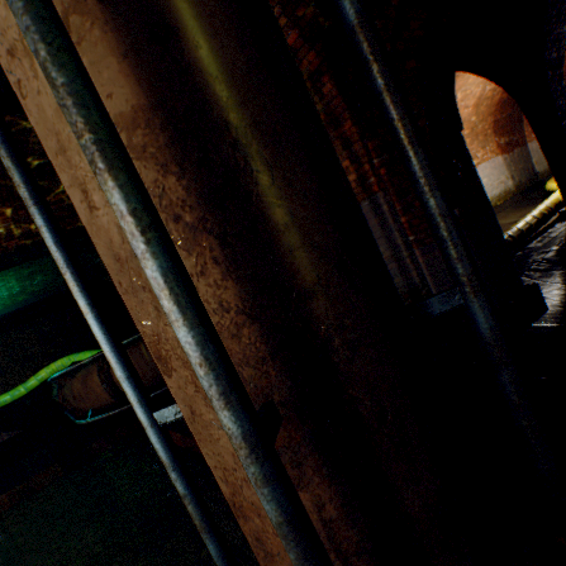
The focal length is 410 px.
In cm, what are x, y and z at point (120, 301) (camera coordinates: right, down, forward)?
(-731, 90, 1756)

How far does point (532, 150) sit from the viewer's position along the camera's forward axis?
1873cm

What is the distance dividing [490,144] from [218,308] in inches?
723

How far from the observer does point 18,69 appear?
53.3 inches

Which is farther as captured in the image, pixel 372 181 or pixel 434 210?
pixel 372 181

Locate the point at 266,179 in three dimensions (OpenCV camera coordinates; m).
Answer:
(-0.06, -0.30, 1.27)

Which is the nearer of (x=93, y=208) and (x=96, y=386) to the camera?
(x=93, y=208)

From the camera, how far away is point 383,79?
1556 mm

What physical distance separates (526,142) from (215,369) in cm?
2105

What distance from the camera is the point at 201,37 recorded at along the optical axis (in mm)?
1259

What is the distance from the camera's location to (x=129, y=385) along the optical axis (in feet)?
5.97

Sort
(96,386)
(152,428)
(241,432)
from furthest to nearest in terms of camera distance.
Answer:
(96,386), (152,428), (241,432)

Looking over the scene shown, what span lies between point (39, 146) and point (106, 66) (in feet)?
16.4

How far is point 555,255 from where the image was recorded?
22.7 ft

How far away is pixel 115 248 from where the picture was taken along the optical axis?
53.3 inches

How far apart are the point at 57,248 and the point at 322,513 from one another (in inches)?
61.9

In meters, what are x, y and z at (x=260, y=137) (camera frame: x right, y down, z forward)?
(-0.08, -0.43, 1.28)

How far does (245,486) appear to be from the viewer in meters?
1.35

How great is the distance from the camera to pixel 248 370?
1236 mm

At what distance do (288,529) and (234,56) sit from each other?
4.40 ft

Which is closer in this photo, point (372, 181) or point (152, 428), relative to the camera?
point (152, 428)

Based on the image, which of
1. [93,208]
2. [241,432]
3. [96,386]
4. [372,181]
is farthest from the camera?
[96,386]

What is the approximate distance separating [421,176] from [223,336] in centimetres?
92
